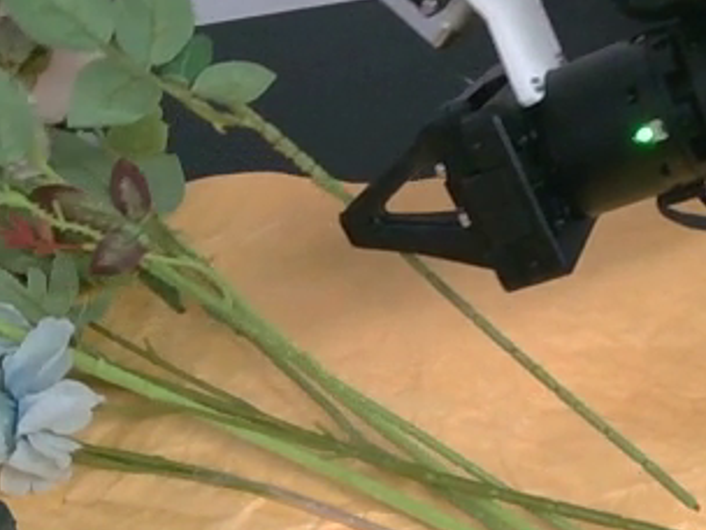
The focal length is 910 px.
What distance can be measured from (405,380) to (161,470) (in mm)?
130

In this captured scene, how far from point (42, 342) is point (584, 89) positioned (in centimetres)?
25.4

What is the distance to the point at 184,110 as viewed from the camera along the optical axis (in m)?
0.632

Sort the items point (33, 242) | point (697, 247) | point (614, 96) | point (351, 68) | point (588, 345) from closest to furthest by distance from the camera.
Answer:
point (614, 96), point (33, 242), point (588, 345), point (697, 247), point (351, 68)

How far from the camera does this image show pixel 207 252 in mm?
523

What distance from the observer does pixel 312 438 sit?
423 millimetres

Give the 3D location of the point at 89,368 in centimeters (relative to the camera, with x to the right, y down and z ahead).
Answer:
(-11.8, 4.6, 42.3)

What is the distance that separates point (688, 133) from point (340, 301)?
257 mm

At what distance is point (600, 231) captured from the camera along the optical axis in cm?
58.2

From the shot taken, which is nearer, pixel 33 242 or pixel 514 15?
pixel 514 15

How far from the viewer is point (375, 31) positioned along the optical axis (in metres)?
0.746

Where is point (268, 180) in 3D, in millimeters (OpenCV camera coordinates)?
(-52, -53, 576)

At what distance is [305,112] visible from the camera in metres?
0.649

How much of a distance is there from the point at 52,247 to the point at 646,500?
0.300 m

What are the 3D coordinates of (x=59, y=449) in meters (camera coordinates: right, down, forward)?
(-0.121, 0.076, 0.390)

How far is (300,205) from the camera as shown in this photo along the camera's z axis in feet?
1.847

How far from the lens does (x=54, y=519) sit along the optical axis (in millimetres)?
399

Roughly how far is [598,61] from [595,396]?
226 millimetres

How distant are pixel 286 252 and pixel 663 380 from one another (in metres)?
0.224

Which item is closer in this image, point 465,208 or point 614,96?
point 614,96

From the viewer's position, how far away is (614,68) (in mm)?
303

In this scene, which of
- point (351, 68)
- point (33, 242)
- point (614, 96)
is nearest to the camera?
point (614, 96)

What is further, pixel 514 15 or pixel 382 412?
pixel 382 412
